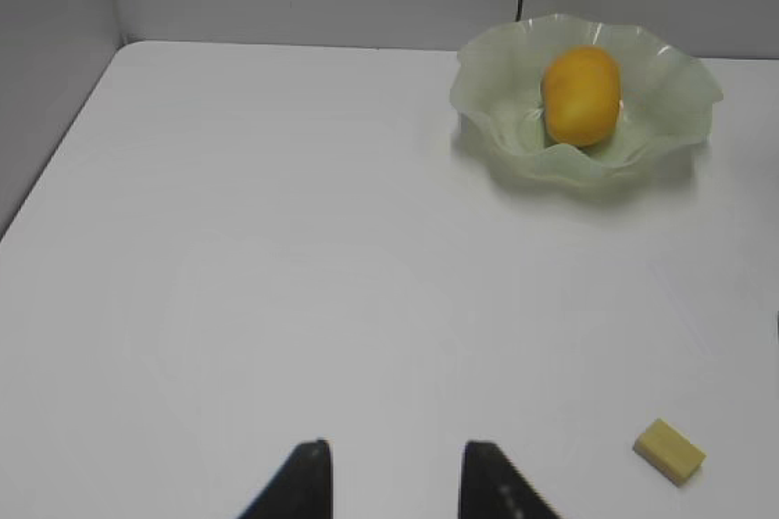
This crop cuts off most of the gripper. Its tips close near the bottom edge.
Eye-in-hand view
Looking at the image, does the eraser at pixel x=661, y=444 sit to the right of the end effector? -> Yes
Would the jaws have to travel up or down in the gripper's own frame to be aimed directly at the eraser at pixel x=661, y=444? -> In the gripper's frame, pointing straight at the eraser at pixel x=661, y=444 requires the gripper to move down.
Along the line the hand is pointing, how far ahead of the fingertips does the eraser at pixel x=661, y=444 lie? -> Counting only the direction the gripper points, the eraser at pixel x=661, y=444 is ahead of the jaw tips by 233 millimeters.
